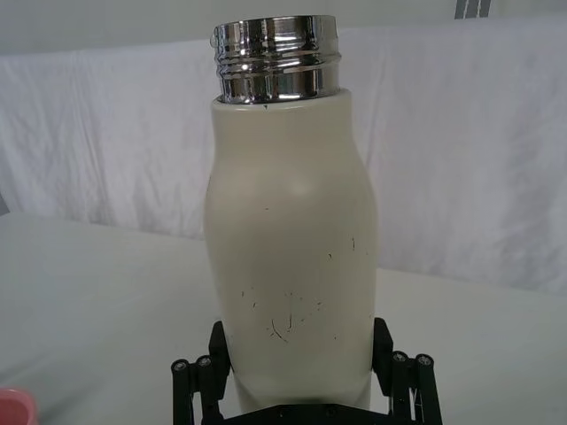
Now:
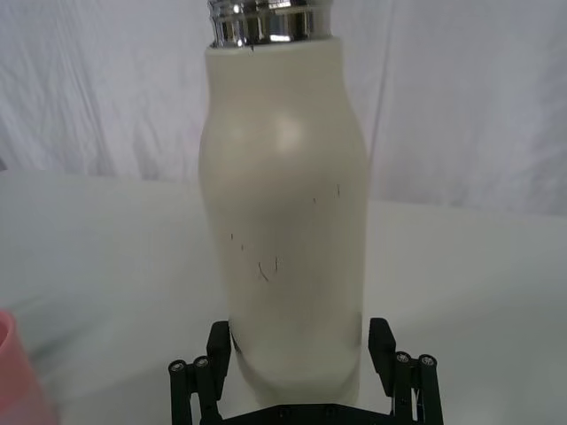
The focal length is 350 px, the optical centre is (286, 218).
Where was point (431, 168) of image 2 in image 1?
[412, 236]
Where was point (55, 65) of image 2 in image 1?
[66, 120]
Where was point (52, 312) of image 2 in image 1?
[51, 374]
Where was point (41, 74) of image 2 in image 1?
[51, 126]
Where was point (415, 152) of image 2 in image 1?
[398, 221]
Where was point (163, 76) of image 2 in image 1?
[167, 137]
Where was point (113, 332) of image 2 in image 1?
[110, 399]
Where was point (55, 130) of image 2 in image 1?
[59, 176]
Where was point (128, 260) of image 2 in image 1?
[125, 320]
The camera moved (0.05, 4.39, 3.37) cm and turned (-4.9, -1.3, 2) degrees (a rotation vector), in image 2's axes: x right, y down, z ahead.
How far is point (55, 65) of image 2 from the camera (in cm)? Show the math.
Match in image 1: (66, 120)
Lens distortion: small
Without the rotation = (66, 120) rotated by (4.9, 1.3, -2) degrees = (67, 96)
Shift in y = 96 - 65 = 31 px
Pixels from centre = 96 - 218 = -122 px
Depth = (focal length * move down - pixels from centre * move ahead) / shift = (350 * 4.39 - (-122) * 3.37) / 31 = (1536.5 - (-411.14)) / 31 = 1947.64 / 31 = 62.8 cm
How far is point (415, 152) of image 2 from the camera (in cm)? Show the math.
Match in image 1: (398, 221)
Lens distortion: small
Without the rotation = (398, 221) rotated by (4.9, 1.3, -2) degrees = (407, 187)
Shift in y = 187 - 152 = 35 px
Pixels from centre = 187 - 218 = -31 px
Depth = (focal length * move down - pixels from centre * move ahead) / shift = (350 * 4.39 - (-31) * 3.37) / 35 = (1536.5 - (-104.47)) / 35 = 1640.97 / 35 = 46.9 cm
